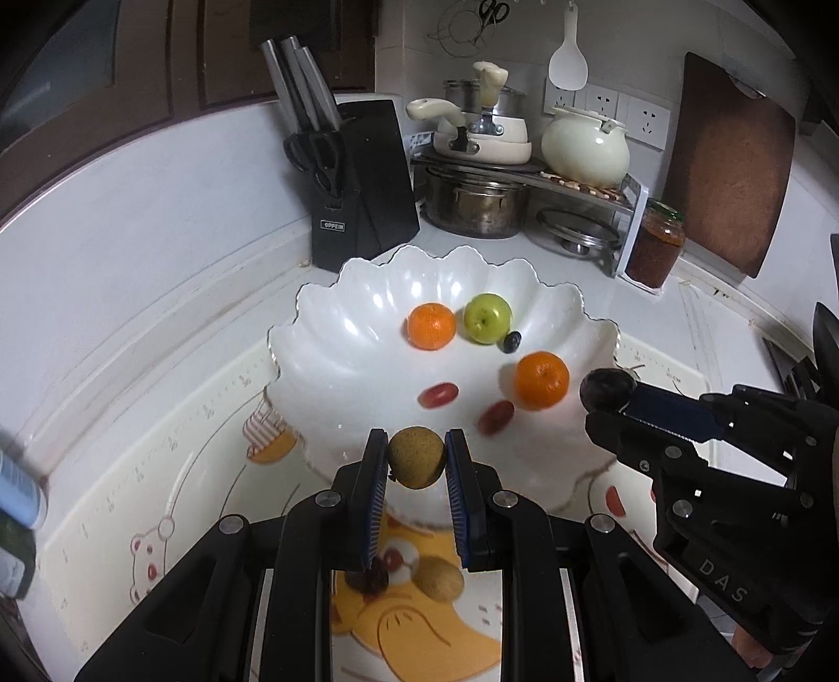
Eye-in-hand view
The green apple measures 4.6 cm across.
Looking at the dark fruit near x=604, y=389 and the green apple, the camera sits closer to the dark fruit.
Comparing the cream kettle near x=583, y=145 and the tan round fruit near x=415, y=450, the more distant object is the cream kettle.
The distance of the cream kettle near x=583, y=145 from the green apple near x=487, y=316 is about 35.7 cm.
